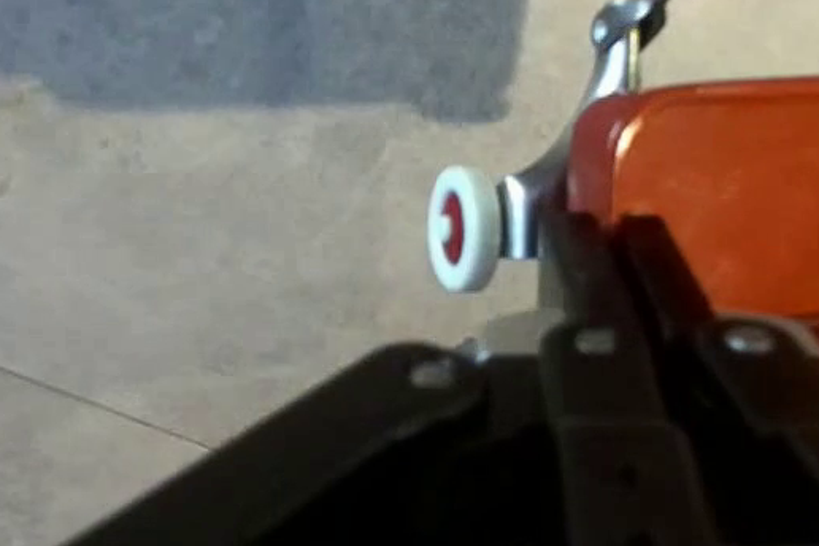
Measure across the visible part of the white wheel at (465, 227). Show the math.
Physical size ≈ 2.2 cm
Edges: (465, 167), (465, 292)
Apparent size = 292 - 167 = 125 px
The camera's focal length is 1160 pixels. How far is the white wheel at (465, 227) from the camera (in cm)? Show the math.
Depth = focal length · physical size / apparent size = 1160 · 2.2 / 125 = 20.4 cm
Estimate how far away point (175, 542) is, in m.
0.10
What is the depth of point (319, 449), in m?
0.11
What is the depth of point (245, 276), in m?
0.30
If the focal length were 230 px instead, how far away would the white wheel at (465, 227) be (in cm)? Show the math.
Depth = focal length · physical size / apparent size = 230 · 2.2 / 125 = 4.0 cm
